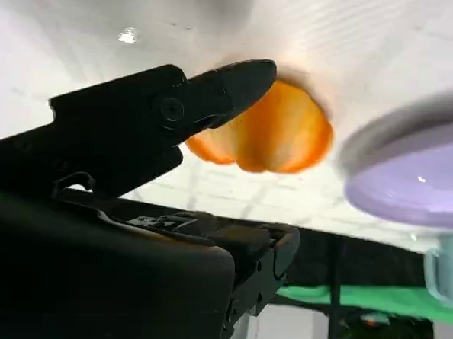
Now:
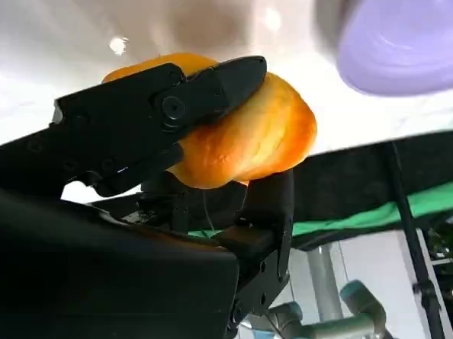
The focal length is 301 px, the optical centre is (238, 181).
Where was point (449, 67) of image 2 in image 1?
[414, 209]
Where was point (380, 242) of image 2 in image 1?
[297, 316]
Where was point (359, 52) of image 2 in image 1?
[363, 178]
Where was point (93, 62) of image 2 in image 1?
hidden
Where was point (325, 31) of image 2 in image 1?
[346, 155]
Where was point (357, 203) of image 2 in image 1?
[298, 277]
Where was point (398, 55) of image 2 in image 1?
[386, 188]
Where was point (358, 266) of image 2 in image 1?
[271, 332]
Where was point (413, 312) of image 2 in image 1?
out of view
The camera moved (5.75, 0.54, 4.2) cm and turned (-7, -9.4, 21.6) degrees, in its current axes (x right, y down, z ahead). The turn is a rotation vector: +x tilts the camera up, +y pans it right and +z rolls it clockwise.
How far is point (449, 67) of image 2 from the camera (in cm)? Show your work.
Same point in image 1: (414, 209)
Lens distortion: small
With the camera's turn undone = (414, 209) rotated by (7, 9.4, -21.6) degrees = (480, 88)
Disparity in x = 480 - 449 = 31 px
Pixels from centre = 480 - 238 = 242 px
Depth = (focal length × move right - pixels from centre × move ahead) / disparity = (301 × 5.75 - 242 × 4.2) / 31 = (1730.75 - 1016.4) / 31 = 714.35 / 31 = 23.0 cm
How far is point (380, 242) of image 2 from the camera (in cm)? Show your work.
Same point in image 1: (297, 316)
Lens distortion: small
With the camera's turn undone = (297, 316) rotated by (7, 9.4, -21.6) degrees = (386, 241)
Disparity in x = 386 - 380 = 6 px, too small to triangulate
Depth by eye ≈ 207.0 cm
